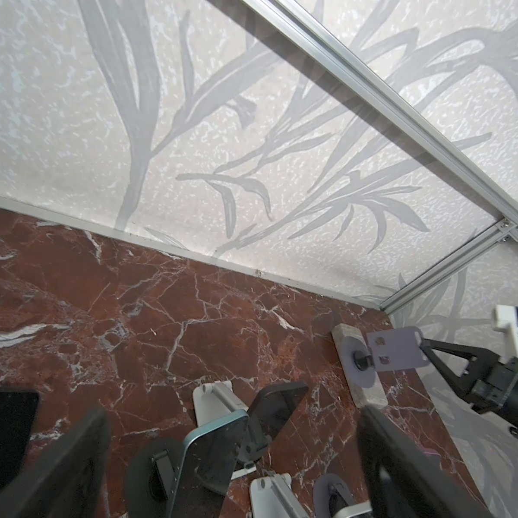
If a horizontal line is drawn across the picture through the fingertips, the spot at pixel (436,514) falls below it.
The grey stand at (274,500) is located 365 millimetres from the end effector's fingertips.
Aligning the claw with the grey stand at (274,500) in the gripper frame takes 52 millimetres to the right and 335 millimetres down.
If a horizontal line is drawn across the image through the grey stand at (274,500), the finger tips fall above it.
